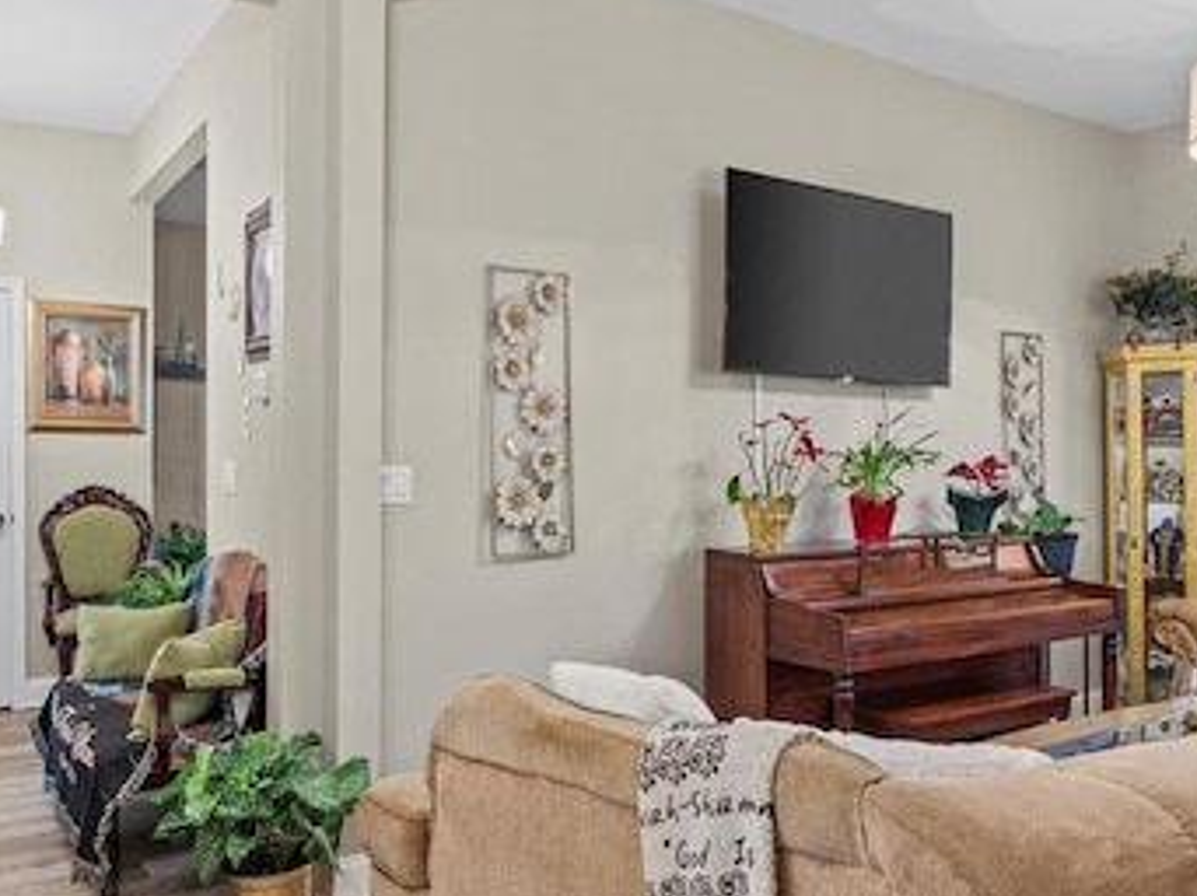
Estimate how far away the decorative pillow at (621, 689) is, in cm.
187.8
